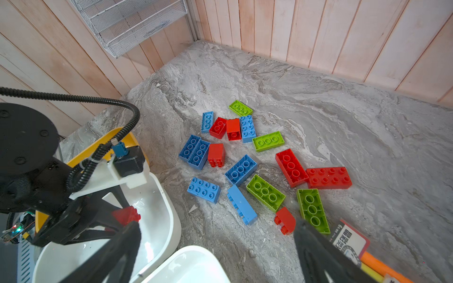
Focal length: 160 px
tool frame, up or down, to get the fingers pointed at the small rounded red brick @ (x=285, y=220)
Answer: down
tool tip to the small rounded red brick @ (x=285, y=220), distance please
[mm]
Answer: 206
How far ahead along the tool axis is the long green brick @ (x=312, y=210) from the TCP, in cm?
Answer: 12.3
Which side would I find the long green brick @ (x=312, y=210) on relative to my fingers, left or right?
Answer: right
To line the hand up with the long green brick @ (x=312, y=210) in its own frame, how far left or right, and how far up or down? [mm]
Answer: right: 167 / down: 135
